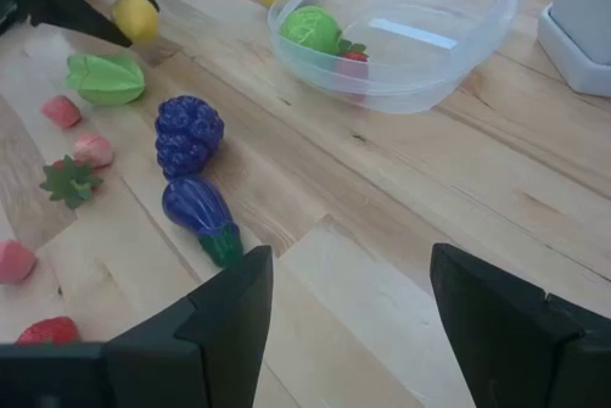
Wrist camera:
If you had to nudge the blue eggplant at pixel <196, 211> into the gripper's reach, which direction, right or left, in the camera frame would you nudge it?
right
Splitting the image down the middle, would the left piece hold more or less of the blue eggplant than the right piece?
more
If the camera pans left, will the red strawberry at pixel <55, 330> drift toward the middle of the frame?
yes
